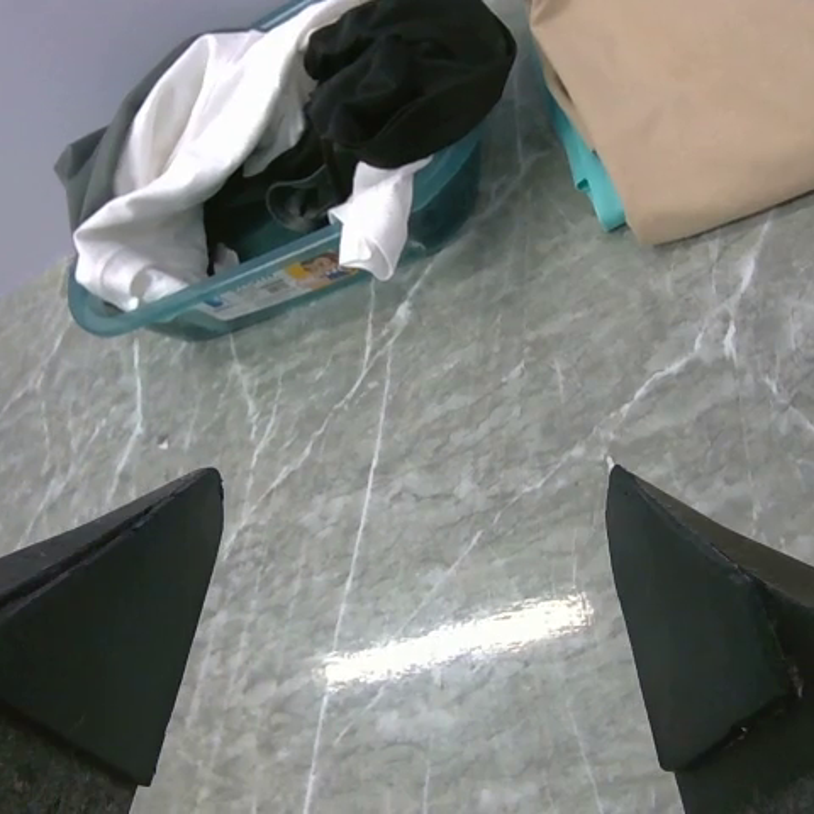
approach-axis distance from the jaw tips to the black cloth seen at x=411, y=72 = 30.9 cm
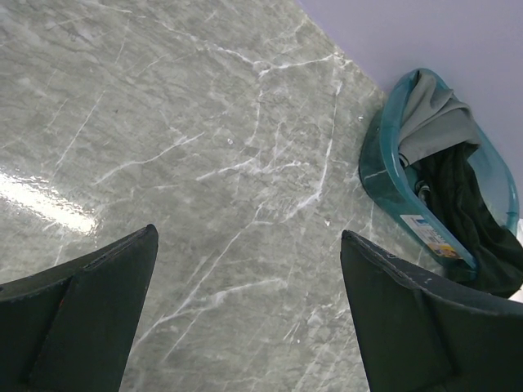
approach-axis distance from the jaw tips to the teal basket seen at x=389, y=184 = 22.5 cm
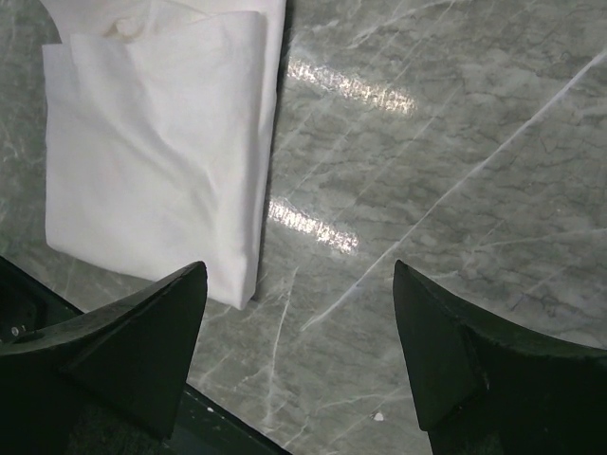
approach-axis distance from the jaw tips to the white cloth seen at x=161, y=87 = 16.7 cm
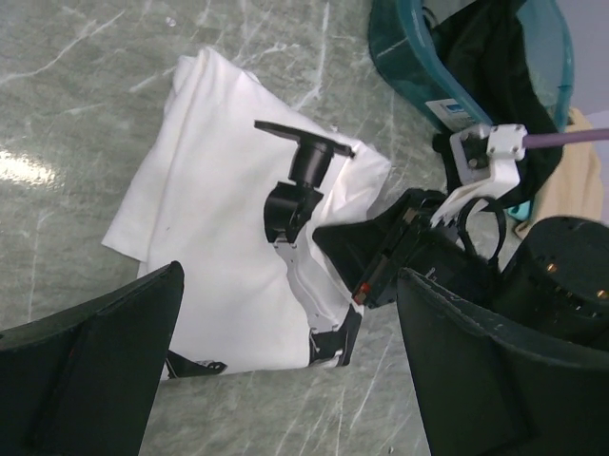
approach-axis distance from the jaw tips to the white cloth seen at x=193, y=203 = 10.9 cm
